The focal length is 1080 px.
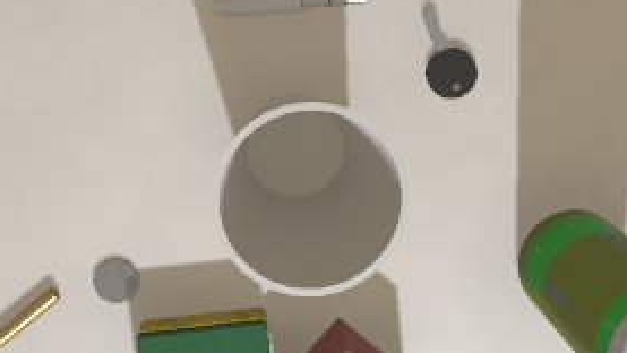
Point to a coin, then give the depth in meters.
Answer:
(116, 281), 0.507 meters

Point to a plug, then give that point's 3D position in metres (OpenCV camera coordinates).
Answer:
(284, 1), at (-0.013, -0.078, 0.478)

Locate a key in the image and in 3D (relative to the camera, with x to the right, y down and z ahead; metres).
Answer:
[447, 64], at (0.062, -0.052, 0.496)

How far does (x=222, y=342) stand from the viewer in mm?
494

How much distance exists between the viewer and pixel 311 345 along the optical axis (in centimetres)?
52.3

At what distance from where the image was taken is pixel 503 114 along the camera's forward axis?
0.506 meters

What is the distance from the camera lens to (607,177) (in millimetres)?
516

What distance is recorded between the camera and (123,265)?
1.659ft

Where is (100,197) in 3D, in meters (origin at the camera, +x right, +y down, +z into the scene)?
(-0.098, 0.010, 0.500)

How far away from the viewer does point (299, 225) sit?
0.466 meters

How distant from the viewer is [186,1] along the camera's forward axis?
48.5cm

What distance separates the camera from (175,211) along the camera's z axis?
504 millimetres
